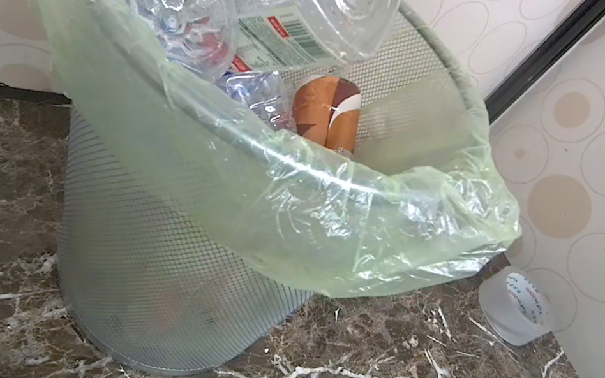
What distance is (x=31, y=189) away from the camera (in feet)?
1.323

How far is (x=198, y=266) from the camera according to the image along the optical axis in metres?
0.243

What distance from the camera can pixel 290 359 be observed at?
43.6cm

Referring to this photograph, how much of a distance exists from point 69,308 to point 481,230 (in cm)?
32.0

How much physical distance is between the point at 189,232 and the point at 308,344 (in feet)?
0.892

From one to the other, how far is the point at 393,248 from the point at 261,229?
0.056 meters

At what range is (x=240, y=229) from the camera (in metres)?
0.176

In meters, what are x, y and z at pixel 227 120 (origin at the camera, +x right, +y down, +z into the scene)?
(-0.027, -0.024, 0.156)

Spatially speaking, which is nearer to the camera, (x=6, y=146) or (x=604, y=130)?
(x=6, y=146)

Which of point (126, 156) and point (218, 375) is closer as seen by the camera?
point (126, 156)

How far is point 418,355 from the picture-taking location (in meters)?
0.521

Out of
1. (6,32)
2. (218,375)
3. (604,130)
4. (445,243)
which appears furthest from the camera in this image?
(604,130)

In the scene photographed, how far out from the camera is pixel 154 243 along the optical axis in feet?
0.781

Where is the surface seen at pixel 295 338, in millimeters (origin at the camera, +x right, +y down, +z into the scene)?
(-7, 144, 451)

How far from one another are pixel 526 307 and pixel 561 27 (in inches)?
17.68

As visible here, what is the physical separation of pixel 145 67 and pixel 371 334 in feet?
1.391

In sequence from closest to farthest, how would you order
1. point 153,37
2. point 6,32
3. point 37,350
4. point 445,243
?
point 153,37, point 445,243, point 37,350, point 6,32

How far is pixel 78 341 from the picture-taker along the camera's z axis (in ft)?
1.157

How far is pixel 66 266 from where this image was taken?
33.5 cm

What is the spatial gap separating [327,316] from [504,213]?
0.304 metres

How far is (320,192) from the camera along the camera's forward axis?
6.49 inches

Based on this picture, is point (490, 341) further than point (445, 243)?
Yes

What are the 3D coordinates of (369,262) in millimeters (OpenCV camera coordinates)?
(28, 29, 182)
